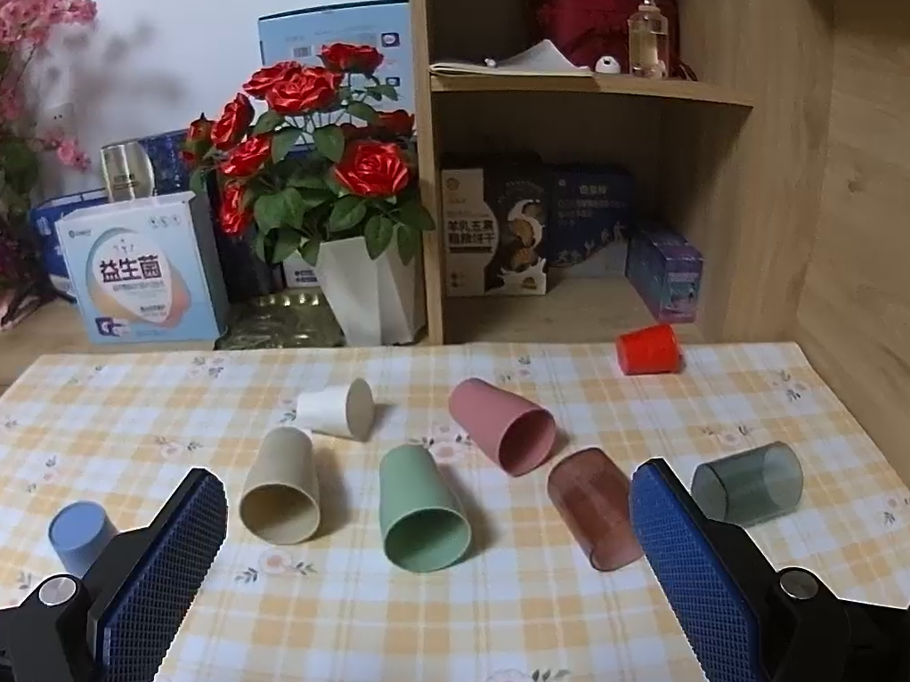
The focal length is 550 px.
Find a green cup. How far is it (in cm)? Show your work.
Location: (434, 540)
Opposite edges: (380, 518), (456, 499)
Apparent size = √((456 − 380)² + (518 − 499)²) = 78 px
Actual size ≈ 6.1 cm
Depth = focal length × actual size ÷ apparent size = 550 × 6.1 ÷ 78 = 43.0 cm
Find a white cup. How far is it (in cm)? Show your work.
Location: (340, 412)
Opposite edges: (298, 397), (374, 412)
Apparent size = √((374 − 298)² + (412 − 397)²) = 77 px
Actual size ≈ 8.4 cm
Depth = focal length × actual size ÷ apparent size = 550 × 8.4 ÷ 77 = 60.0 cm
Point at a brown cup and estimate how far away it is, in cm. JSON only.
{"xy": [588, 488], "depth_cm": 42.2}
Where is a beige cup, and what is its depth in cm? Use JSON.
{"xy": [276, 476], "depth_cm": 43.9}
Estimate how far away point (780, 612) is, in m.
0.063
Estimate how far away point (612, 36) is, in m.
0.694
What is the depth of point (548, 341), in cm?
79.7
